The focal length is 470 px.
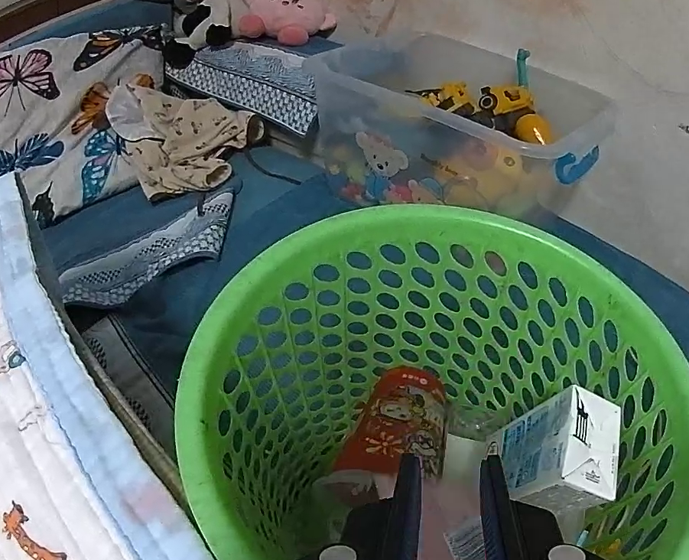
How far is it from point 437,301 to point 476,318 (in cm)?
3.3

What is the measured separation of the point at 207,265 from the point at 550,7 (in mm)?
695

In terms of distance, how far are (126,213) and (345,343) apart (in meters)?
0.685

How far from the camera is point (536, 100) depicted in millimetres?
713

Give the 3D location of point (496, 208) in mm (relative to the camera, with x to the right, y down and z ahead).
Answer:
(203, -101, 617)

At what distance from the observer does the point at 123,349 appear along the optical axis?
608 millimetres

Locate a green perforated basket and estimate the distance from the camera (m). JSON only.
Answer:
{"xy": [310, 305], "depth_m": 0.290}

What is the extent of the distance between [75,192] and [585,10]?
0.984m

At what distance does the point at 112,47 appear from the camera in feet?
3.036

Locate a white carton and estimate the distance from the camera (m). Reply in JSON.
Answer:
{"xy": [562, 450], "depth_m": 0.222}

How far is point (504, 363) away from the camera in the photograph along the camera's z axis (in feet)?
1.117

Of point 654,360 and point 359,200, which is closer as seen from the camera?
point 654,360

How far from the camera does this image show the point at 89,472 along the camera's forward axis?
7.08 inches

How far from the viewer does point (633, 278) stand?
0.698 meters

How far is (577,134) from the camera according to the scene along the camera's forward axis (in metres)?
0.534

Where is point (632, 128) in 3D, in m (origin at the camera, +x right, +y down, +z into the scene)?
(0.457, -0.274, 0.652)

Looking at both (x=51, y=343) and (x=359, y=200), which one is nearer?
(x=51, y=343)

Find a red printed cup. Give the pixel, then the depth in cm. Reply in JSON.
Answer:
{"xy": [394, 435], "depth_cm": 29.7}

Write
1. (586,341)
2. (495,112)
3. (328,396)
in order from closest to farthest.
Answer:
(586,341) → (328,396) → (495,112)

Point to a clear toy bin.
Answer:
(463, 129)

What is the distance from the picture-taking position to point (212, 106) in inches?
37.45
